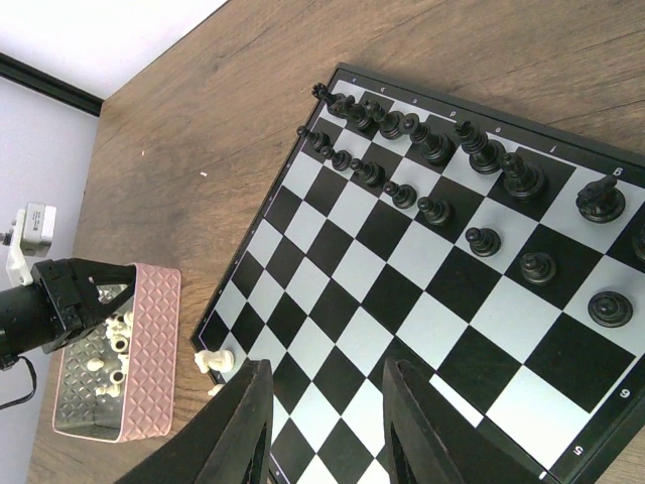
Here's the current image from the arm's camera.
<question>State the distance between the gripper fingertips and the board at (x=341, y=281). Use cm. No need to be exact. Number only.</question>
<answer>18</answer>
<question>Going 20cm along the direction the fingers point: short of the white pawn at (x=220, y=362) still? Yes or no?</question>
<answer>no</answer>
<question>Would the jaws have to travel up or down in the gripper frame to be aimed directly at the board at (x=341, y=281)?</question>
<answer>down</answer>
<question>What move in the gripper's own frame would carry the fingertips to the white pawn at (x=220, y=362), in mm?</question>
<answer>85 left, 151 down, 173 forward</answer>
